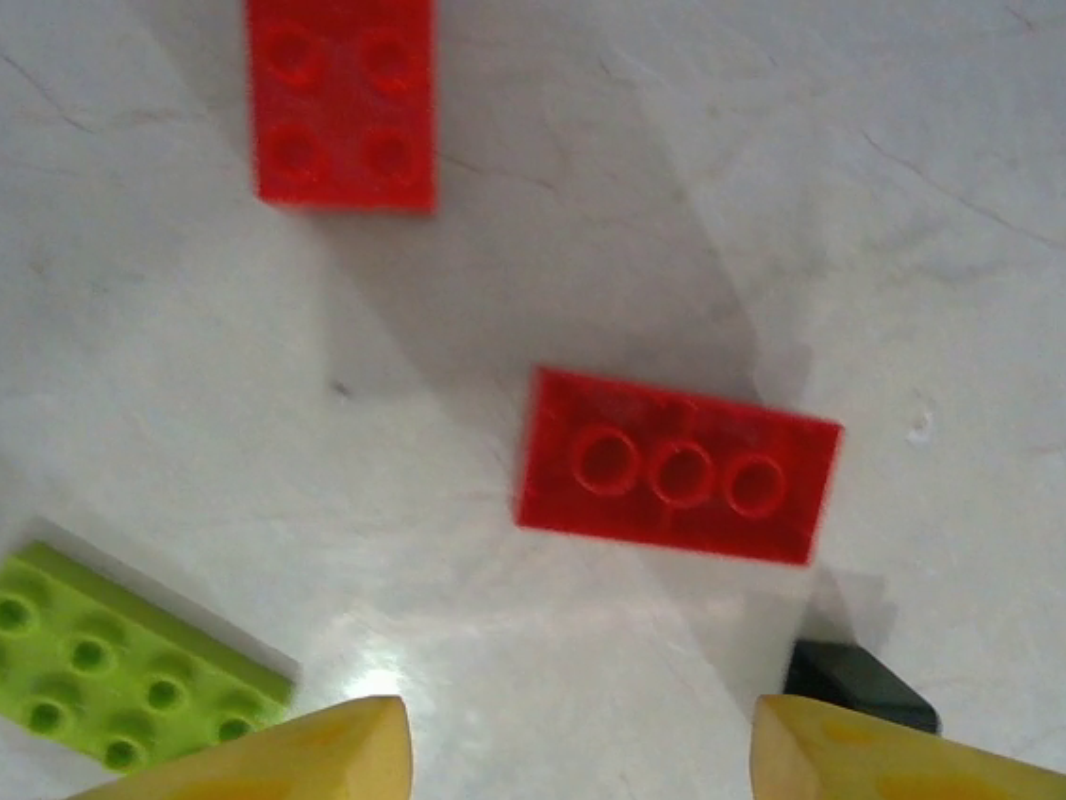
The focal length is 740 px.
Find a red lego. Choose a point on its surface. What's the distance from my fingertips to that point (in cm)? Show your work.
Where the fingertips would meet: at (580, 735), depth ≈ 9.3 cm
Red lego: at (629, 461), depth ≈ 14.9 cm
Forward = object depth − fingertip depth = 14.9 − 9.3 = 5.6 cm
Right of the fingertips ≈ 1.0 cm
Down from the fingertips ≈ -3.4 cm
Total distance = √(forward² + right² + down²) = √(5.6² + 1.0² + (-3.4)²) = 6.6 cm
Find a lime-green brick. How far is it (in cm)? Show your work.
Pixel: (91, 668)
Opposite edges: (81, 749), (158, 609)
Apparent size = √((158 − 81)² + (749 − 609)²) = 160 px
True size ≈ 3.2 cm
Distance from the camera = focal length × true size / apparent size = 740 × 3.2 / 160 = 14.8 cm
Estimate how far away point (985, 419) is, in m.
0.18
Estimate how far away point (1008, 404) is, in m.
0.18
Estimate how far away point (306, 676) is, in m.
0.17
